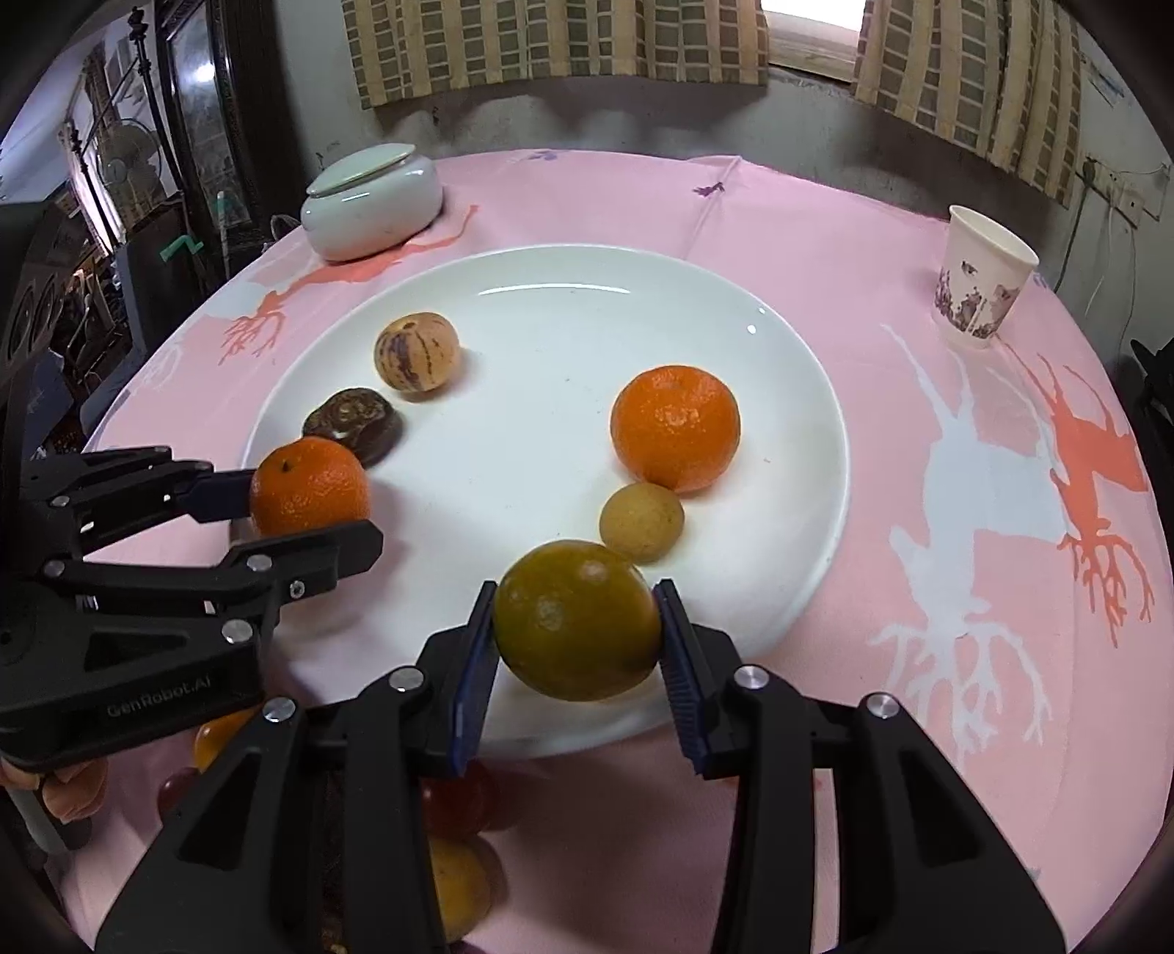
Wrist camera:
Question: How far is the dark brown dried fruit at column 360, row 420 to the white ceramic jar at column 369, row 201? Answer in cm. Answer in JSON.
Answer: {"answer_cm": 25.2}

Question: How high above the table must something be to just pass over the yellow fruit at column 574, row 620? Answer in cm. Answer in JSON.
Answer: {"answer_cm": 5.8}

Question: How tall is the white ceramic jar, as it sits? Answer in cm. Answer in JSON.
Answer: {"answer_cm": 7.4}

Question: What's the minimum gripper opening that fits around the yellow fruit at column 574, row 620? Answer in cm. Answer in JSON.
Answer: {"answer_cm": 3.7}

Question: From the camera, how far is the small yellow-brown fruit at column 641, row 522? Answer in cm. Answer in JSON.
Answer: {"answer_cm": 13.8}

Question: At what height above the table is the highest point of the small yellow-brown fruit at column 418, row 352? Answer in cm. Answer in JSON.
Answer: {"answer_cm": 3.7}

